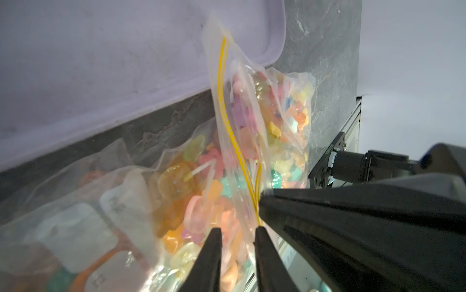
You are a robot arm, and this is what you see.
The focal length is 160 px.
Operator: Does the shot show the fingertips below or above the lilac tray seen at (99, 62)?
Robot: below
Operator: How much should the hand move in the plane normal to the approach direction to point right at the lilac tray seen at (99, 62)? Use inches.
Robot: 2.6 inches left, 3.4 inches up
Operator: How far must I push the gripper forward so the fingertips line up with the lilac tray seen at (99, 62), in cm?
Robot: 2.7 centimeters
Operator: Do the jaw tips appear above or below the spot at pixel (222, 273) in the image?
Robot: above
